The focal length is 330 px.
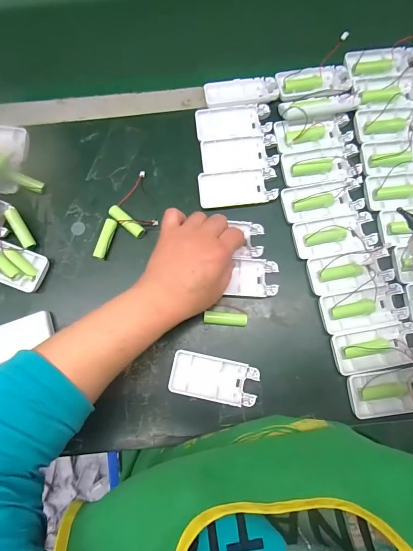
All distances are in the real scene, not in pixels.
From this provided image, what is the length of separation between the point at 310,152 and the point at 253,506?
373mm

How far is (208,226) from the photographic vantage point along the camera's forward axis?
344mm

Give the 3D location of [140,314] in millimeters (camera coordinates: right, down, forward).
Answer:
(-60, 35, 301)

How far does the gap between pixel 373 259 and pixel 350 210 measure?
2.53 inches

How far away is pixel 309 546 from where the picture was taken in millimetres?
192

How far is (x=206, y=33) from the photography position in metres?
0.559

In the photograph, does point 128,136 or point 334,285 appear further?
point 128,136

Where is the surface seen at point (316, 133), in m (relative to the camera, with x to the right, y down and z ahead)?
(0.139, -0.179, 0.419)

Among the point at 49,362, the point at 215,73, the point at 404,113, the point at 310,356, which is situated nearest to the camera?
the point at 49,362

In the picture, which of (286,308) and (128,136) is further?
(128,136)

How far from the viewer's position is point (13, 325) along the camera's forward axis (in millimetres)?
373

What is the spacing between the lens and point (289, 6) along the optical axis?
1.760 feet

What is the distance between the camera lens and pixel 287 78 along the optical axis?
439 mm

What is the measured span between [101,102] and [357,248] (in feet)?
1.262

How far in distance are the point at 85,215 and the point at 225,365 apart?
0.819ft

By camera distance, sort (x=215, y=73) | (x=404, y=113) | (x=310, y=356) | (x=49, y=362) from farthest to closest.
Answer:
(x=215, y=73) > (x=404, y=113) > (x=310, y=356) > (x=49, y=362)

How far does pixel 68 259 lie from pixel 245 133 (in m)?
0.274

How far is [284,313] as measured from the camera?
387mm

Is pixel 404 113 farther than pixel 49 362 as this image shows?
Yes

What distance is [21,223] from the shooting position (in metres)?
0.387

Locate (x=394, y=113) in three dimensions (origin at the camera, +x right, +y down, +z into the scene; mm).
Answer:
(239, -206, 422)

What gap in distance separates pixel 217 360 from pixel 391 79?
0.419 m

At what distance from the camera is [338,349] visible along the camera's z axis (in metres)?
0.368
